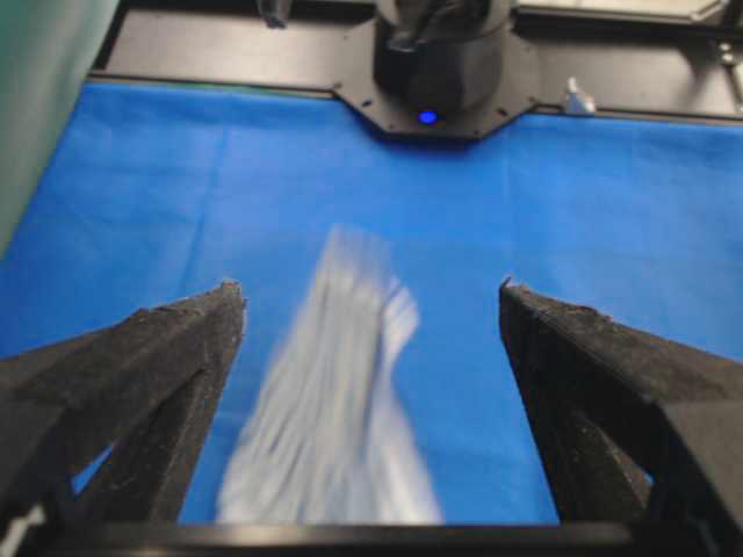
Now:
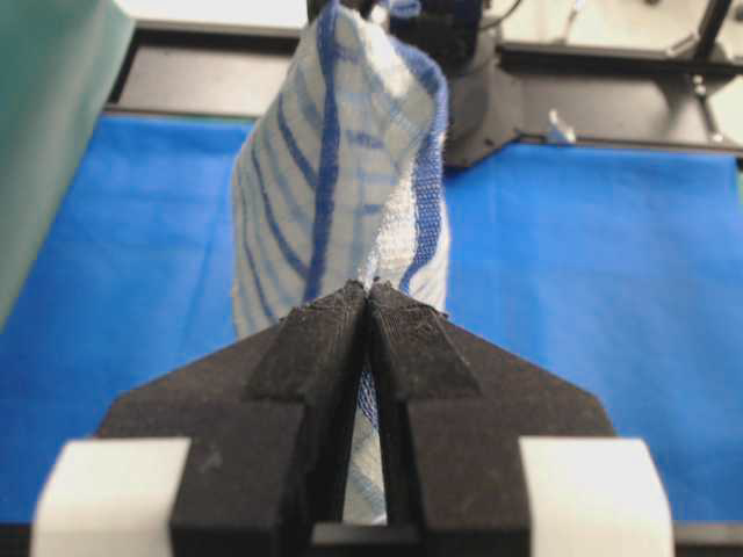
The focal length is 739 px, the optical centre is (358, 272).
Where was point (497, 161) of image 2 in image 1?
[511, 133]
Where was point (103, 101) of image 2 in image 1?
[89, 66]
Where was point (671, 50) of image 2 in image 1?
[697, 15]
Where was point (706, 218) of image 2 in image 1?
[736, 195]
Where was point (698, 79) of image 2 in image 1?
[725, 46]
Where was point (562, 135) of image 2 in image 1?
[581, 105]
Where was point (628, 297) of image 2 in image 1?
[654, 280]
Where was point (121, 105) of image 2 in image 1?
[108, 70]
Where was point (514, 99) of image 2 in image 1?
[530, 66]
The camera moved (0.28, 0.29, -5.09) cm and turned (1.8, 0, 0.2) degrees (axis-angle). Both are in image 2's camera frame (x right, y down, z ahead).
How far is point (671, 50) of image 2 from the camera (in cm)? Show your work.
In image 1: (697, 15)
Lens distortion: small
Without the rotation = (697, 15) rotated by (-1.8, 0, -0.2) degrees = (693, 40)
Shift in x = 693 - 671 = 22 px
Pixels from centre = 693 - 358 = 335 px
Depth = (focal length * move right - pixels from centre * move ahead) / shift = (739 * 0.28 - 335 * (-5.09)) / 22 = (206.92 - (-1705.15)) / 22 = 1912.07 / 22 = 86.9 cm
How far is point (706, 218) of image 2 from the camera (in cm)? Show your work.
In image 1: (736, 195)
Lens distortion: small
Without the rotation = (736, 195) rotated by (-1.8, 0, -0.2) degrees = (735, 217)
Shift in x = 735 - 706 = 29 px
Pixels from centre = 735 - 358 = 377 px
Depth = (focal length * move right - pixels from centre * move ahead) / shift = (739 * 0.28 - 377 * (-5.09)) / 29 = (206.92 - (-1918.93)) / 29 = 2125.85 / 29 = 73.3 cm
